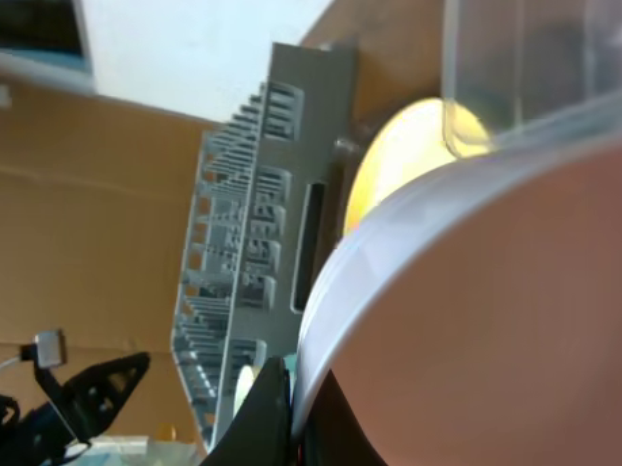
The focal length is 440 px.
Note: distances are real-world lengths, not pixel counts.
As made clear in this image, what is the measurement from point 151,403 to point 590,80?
3.627 ft

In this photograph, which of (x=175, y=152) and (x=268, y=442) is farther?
(x=175, y=152)

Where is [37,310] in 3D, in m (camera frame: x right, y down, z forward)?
(-0.627, 0.179, 0.972)

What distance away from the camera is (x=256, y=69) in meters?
0.84

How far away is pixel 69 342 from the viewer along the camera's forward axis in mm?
988

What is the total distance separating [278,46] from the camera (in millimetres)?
482

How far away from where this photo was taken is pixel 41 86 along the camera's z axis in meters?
1.01

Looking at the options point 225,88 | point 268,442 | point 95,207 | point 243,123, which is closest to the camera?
point 268,442

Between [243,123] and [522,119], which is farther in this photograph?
[243,123]

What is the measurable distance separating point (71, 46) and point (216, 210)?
545 mm

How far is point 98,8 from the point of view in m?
0.71

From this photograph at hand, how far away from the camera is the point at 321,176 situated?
0.50 m

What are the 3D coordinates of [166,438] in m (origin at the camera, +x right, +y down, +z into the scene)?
(-0.359, 0.508, 1.068)

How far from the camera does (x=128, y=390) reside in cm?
47.7

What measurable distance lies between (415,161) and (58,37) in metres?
1.01

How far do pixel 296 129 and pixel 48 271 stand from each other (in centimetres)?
79.8

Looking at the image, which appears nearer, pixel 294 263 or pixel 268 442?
pixel 268 442

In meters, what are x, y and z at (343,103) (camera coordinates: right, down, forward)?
(0.037, -0.149, 0.507)

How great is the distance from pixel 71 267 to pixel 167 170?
32.4 centimetres

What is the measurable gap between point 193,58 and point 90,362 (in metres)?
0.72

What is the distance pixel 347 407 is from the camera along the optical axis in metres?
0.07

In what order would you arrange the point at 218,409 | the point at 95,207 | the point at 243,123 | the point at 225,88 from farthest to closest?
1. the point at 95,207
2. the point at 225,88
3. the point at 243,123
4. the point at 218,409

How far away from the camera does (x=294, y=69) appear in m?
0.49
